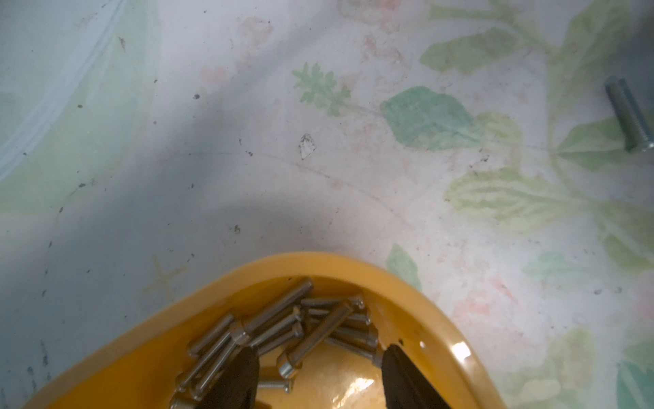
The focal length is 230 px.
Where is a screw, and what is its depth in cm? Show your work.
Location: (289, 361)
Endpoints: (279, 373), (346, 300)
Size in the image = sqrt((346 - 279)^2 + (373 - 300)^2) = 99 px
Actual size ≈ 4.8 cm
Distance = focal length * actual size / size in the image = 230 * 4.8 / 99 = 11.2 cm
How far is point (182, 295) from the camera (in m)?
0.14
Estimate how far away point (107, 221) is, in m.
0.14
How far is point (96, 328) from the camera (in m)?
0.14
